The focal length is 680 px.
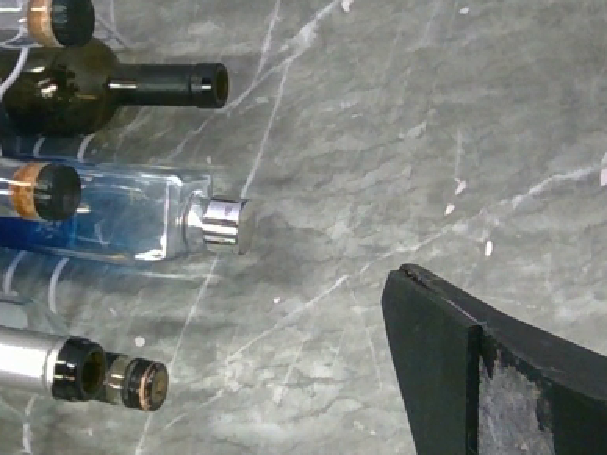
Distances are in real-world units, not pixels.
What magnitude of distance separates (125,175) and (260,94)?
0.12 m

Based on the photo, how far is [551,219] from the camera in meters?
0.40

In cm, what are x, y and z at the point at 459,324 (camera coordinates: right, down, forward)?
(2.4, 1.5, 11.0)

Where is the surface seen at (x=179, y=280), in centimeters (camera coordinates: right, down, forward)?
(-8.4, 3.5, 45.0)

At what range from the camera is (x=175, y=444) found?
1.401 feet

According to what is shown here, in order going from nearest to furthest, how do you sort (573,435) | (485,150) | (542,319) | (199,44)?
(573,435)
(542,319)
(485,150)
(199,44)

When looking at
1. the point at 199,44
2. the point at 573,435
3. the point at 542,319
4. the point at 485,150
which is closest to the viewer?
the point at 573,435

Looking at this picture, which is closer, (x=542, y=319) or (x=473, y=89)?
(x=542, y=319)

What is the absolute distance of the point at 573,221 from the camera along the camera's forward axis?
400mm

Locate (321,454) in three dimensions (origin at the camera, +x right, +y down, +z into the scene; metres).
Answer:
(0.009, 0.131, 0.405)

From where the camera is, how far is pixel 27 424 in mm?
454

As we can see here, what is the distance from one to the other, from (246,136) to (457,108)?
0.14 m

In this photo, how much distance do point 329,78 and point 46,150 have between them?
20.9 centimetres

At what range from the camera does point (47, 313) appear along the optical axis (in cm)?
46.9

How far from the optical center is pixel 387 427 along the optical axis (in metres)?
0.40

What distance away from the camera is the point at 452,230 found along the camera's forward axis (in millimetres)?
414

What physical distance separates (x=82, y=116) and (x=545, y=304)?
307 millimetres

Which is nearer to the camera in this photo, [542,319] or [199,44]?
[542,319]

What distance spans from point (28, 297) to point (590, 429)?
18.24 inches

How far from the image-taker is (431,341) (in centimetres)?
12.4

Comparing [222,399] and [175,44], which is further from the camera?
[175,44]

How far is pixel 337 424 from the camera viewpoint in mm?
407

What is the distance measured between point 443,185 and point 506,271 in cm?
6.1
